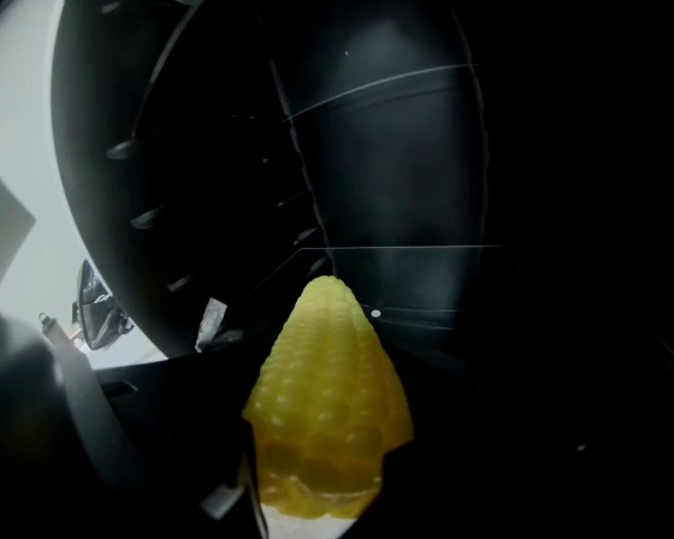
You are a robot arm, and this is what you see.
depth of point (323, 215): 13 inches
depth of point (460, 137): 7 inches
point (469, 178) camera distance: 8 inches
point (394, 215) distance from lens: 11 inches
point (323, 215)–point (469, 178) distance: 10 inches
